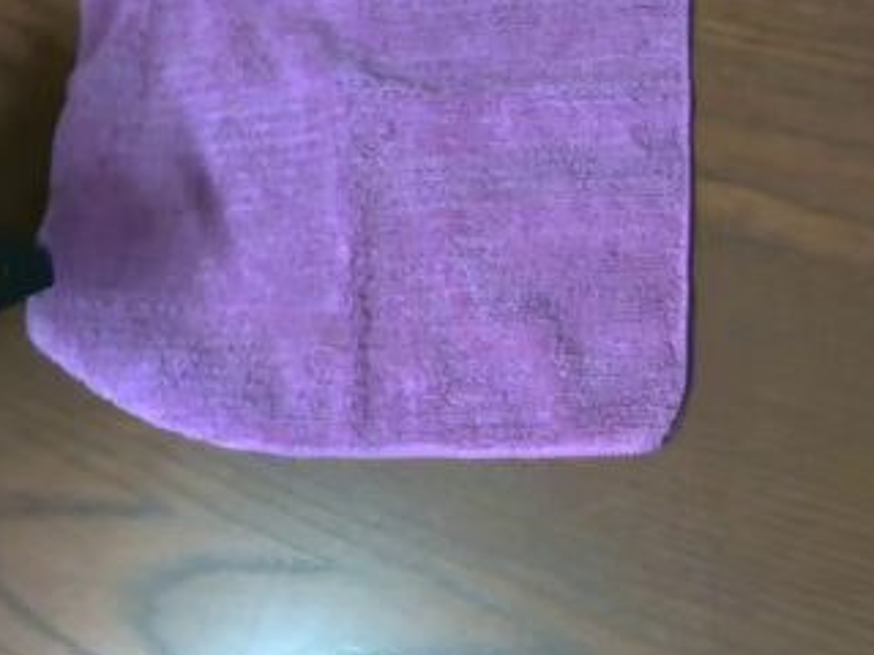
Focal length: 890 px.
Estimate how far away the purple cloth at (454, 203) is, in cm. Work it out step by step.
Actual size ≈ 29.3 cm
Edge pixels: (50, 203), (689, 203)
Apparent size = 689 − 50 = 639 px
Distance = focal length × actual size / apparent size = 890 × 29.3 / 639 = 40.8 cm
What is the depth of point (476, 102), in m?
0.38
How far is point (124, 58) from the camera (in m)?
0.41
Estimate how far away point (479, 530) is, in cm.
36.8
